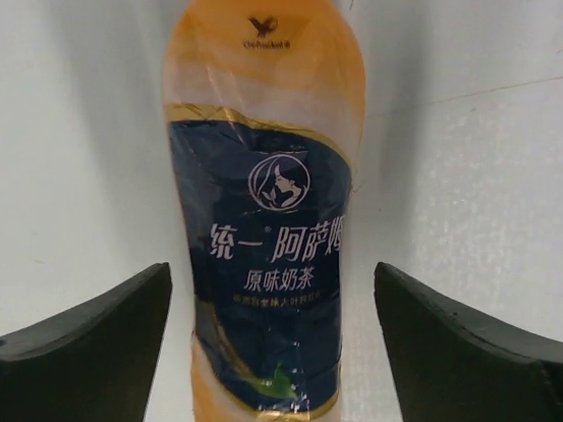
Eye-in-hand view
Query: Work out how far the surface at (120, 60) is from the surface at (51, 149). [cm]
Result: 5.7 centimetres.
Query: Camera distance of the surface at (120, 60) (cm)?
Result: 16.1 centimetres.
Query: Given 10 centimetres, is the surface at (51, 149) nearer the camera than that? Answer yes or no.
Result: No.
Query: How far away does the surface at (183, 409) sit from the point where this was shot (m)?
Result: 0.240 metres.
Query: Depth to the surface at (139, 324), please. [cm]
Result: 11.3 centimetres.
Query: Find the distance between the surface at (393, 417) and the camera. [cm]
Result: 21.4 centimetres.
